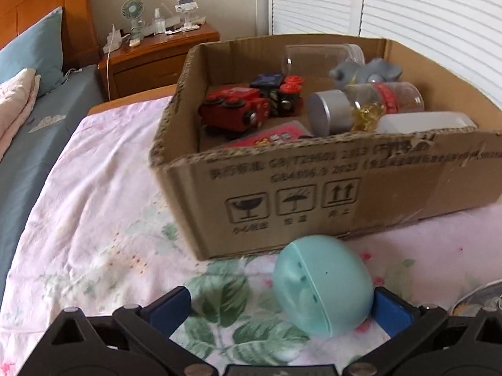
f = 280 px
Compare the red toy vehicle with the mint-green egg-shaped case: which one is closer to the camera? the mint-green egg-shaped case
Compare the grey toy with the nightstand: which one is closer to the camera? the grey toy
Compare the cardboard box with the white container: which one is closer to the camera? the cardboard box
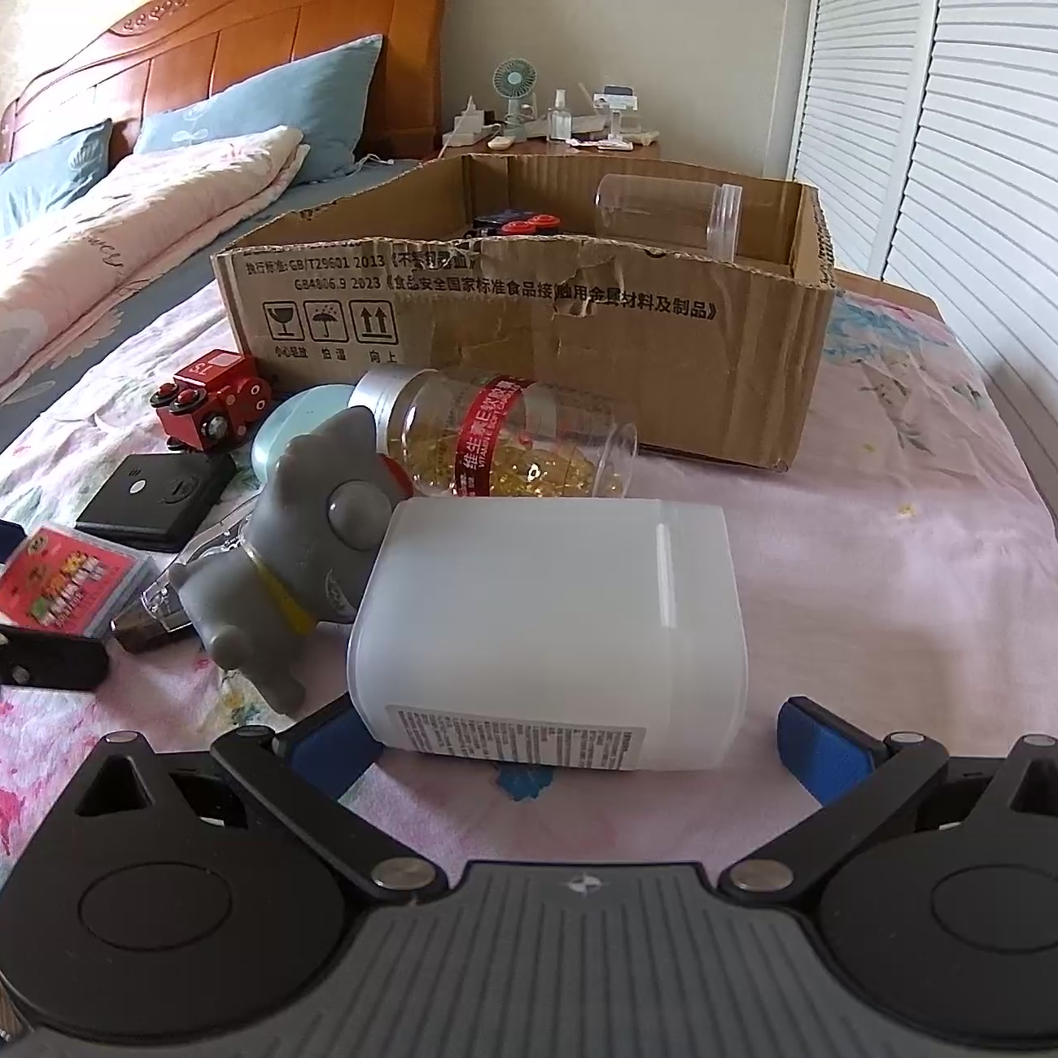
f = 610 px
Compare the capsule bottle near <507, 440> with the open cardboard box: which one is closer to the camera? the capsule bottle
